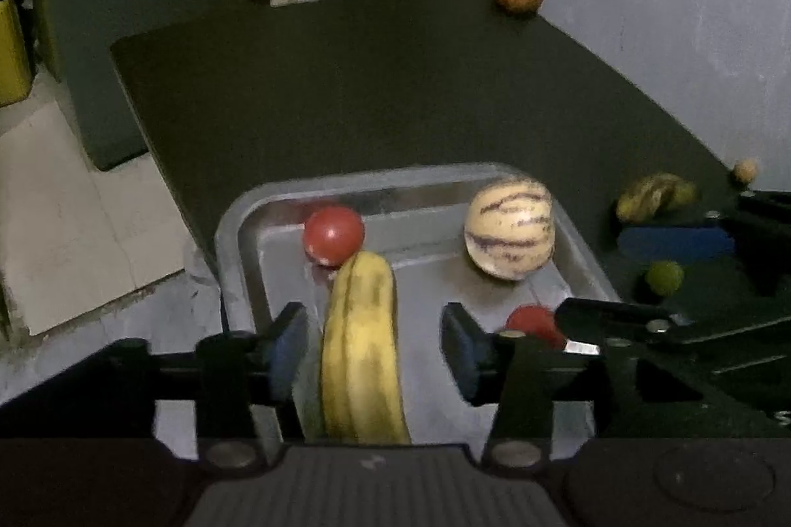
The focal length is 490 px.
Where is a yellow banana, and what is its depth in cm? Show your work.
Location: (362, 351)
Opposite edges: (321, 353), (396, 346)
Span in pixels = sqrt((396 - 321)^2 + (353 - 346)^2) = 75 px
Real span ≈ 2.9 cm
Depth = focal length * real span / span in pixels = 490 * 2.9 / 75 = 18.9 cm
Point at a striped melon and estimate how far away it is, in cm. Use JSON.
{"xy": [507, 228], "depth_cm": 23.0}
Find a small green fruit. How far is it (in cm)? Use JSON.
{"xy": [664, 276], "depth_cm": 26.3}
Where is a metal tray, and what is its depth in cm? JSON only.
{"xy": [252, 214], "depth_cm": 23.9}
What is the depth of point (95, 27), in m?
0.880
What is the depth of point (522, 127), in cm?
36.7
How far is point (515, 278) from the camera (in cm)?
24.3
